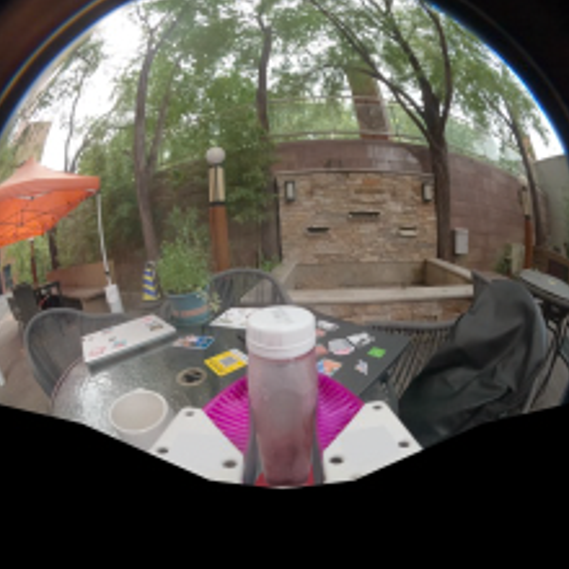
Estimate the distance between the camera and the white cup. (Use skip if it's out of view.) 0.21 m.
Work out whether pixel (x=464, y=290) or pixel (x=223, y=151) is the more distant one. Pixel (x=223, y=151).
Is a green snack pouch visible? No.
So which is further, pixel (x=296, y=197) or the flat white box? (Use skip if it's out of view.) Pixel (x=296, y=197).
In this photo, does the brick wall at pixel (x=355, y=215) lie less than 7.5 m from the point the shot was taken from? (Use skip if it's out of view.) Yes.
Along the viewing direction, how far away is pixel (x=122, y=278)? 3.28 m.
